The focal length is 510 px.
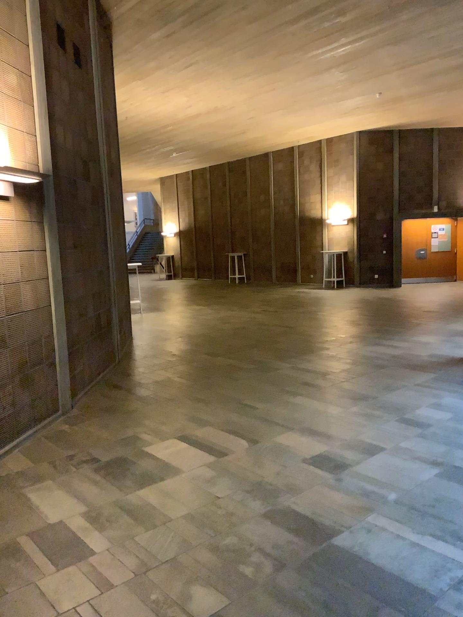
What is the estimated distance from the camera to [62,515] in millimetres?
3008

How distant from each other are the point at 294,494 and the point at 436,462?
1074 mm

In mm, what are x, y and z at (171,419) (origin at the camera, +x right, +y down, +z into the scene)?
(-532, 1057, 4598)

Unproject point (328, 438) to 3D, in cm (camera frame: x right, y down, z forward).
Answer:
(77, 108, 402)

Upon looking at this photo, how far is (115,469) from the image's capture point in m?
3.60

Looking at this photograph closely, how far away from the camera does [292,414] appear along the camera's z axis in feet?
15.1

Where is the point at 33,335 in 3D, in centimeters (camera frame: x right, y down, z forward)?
(-168, 28, 438)

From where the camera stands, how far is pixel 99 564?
8.33 ft

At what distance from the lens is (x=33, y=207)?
173 inches

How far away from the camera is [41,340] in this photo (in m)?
4.48

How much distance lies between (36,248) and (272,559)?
3.19 meters

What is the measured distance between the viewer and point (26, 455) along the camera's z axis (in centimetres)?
391

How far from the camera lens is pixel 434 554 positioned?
99.0 inches

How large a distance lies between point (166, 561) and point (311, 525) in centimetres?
81

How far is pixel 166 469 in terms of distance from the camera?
358 cm

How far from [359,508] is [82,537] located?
5.13 feet
